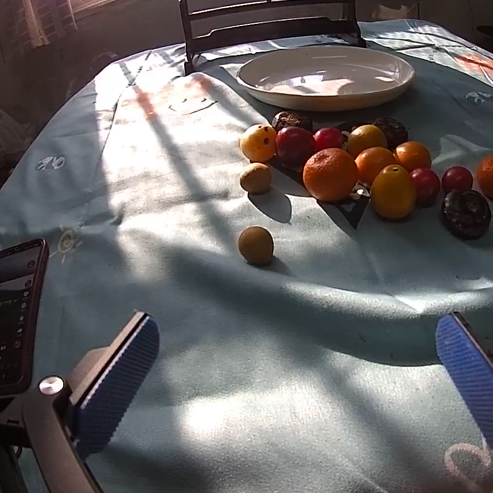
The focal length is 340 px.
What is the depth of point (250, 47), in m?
0.691
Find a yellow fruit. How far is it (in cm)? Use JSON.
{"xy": [393, 192], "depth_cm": 25.3}
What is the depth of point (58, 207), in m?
0.309
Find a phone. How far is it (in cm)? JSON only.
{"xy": [14, 277], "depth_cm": 23.2}
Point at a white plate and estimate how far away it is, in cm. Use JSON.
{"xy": [313, 76], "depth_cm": 50.3}
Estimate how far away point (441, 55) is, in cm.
56.8
